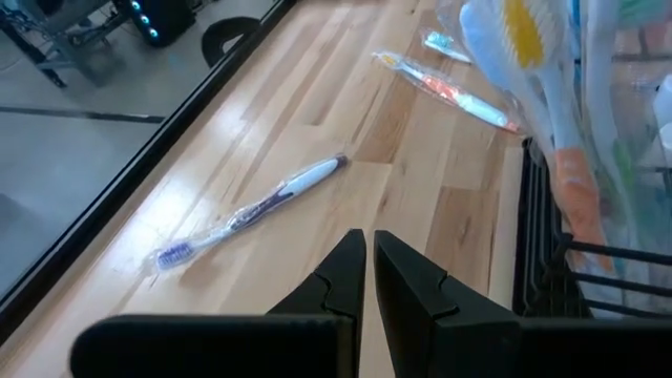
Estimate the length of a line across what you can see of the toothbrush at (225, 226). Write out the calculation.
True size ≈ 18.5 cm
Opposite edges: (157, 265), (346, 159)
Size in the image = √((346 − 157)² + (265 − 159)²) = 217 px
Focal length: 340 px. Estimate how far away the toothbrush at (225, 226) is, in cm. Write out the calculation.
Depth = focal length × true size / size in the image = 340 × 18.5 / 217 = 29.0 cm
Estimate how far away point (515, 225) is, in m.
0.237
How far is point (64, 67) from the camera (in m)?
3.204
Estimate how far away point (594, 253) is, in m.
0.127
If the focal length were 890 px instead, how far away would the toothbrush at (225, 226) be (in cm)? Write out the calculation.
Depth = focal length × true size / size in the image = 890 × 18.5 / 217 = 75.9 cm
